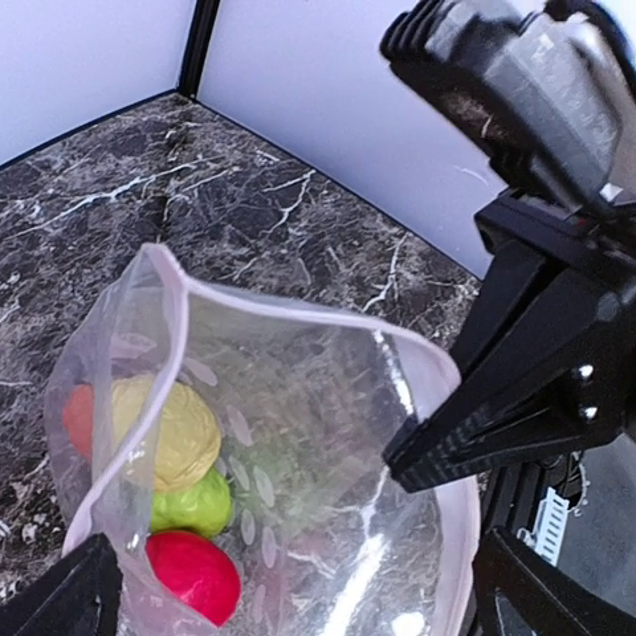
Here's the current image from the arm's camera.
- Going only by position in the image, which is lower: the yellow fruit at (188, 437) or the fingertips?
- The fingertips
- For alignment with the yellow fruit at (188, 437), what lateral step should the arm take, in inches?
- 2.4 in to the left
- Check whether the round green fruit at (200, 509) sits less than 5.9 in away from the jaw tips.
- No
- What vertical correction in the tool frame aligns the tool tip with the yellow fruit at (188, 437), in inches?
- 3.2 in down
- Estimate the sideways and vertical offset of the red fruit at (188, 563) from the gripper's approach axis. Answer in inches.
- 2.5 in to the left, 5.9 in down
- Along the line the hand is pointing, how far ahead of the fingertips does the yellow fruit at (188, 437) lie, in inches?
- ~5.7 in
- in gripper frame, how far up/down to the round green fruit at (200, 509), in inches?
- 5.5 in down
